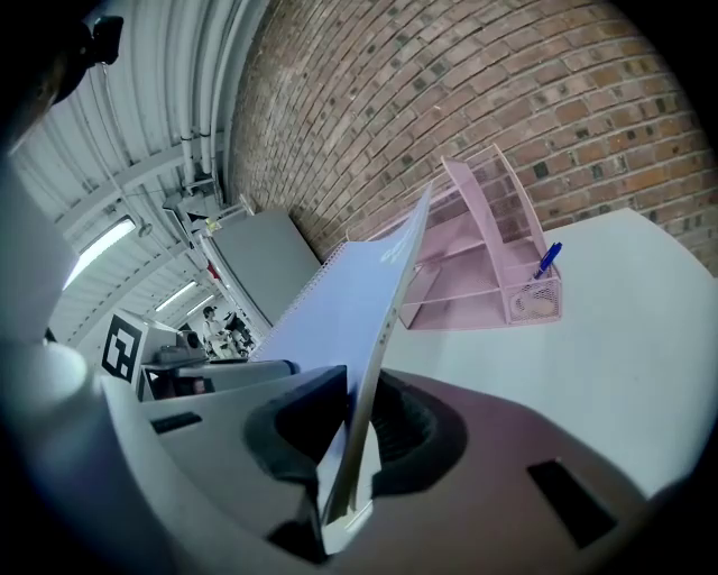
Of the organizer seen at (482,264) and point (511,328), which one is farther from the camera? It's the organizer seen at (482,264).
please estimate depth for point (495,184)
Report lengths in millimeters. Approximately 380mm.
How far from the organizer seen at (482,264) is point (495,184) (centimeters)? My estimate is 32.4cm.
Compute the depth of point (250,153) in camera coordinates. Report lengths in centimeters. Close to 99.3cm.
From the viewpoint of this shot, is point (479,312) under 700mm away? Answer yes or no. Yes.
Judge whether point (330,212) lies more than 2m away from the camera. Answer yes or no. No.
